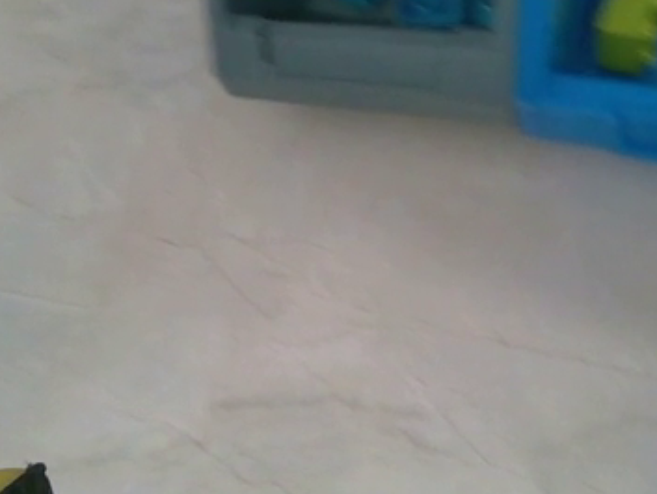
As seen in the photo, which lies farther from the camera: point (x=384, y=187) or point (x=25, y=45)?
point (x=25, y=45)
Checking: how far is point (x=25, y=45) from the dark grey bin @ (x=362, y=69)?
0.285 meters
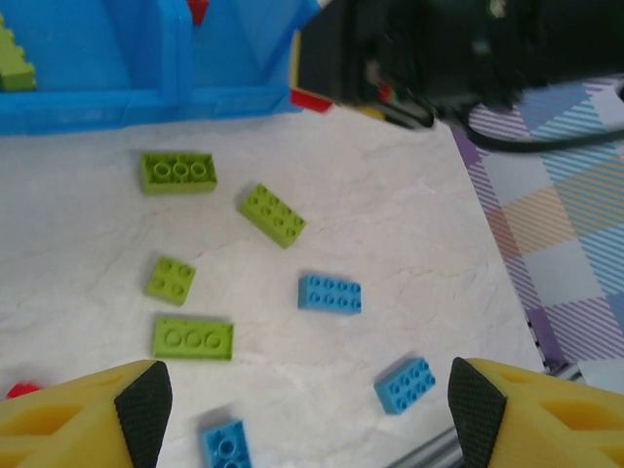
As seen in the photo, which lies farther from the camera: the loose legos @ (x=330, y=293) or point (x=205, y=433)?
the loose legos @ (x=330, y=293)
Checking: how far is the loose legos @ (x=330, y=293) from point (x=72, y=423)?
0.325 meters
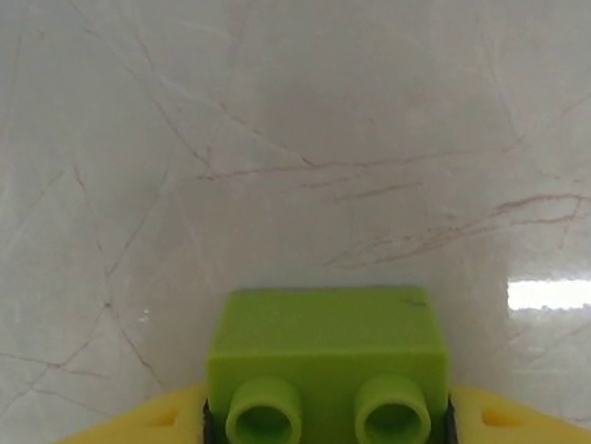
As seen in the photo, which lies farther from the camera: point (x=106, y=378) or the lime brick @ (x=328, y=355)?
point (x=106, y=378)
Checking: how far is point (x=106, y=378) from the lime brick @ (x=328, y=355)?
0.044 meters
